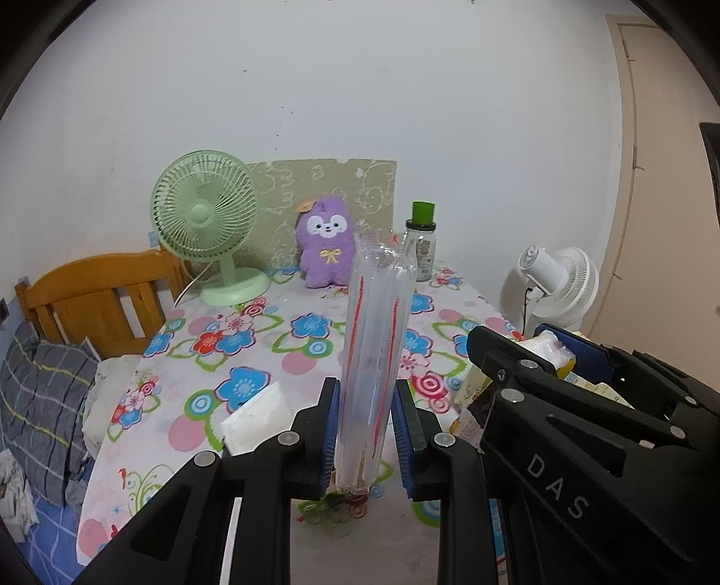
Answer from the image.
### Depth of pixel (540,520) from the viewer?
4.1 centimetres

### Estimate how far from the lens pixel (299,407) is.
33.1 centimetres

### does the camera sit more than 5.3 centimetres from pixel (498,393)
Return a boolean.
True

### What's the depth of pixel (189,195) in this frame?
37.5 centimetres

